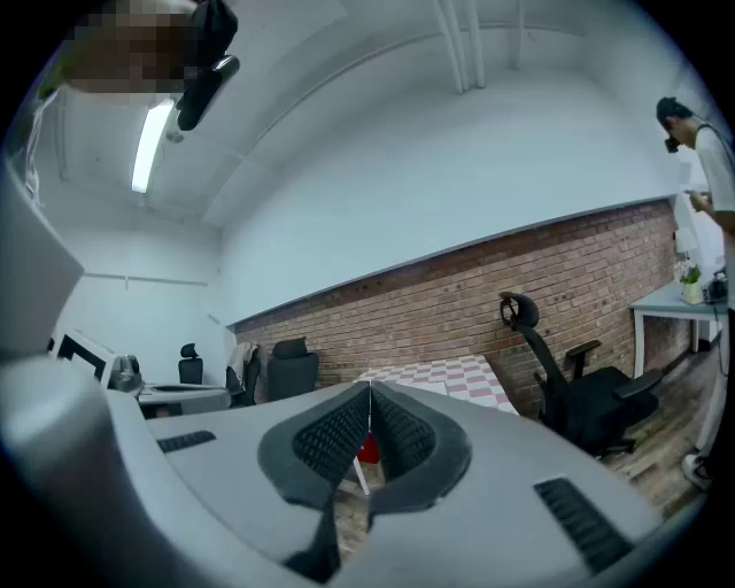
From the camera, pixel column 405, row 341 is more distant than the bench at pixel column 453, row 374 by 0.39 meters.
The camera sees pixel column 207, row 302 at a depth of 2.12 meters.
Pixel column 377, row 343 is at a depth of 1.26 meters.
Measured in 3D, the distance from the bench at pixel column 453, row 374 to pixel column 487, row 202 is 1.00 meters.
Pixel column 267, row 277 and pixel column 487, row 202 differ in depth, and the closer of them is pixel column 487, row 202.
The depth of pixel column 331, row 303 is 1.46 meters.
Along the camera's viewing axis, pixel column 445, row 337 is 1.06 meters out.
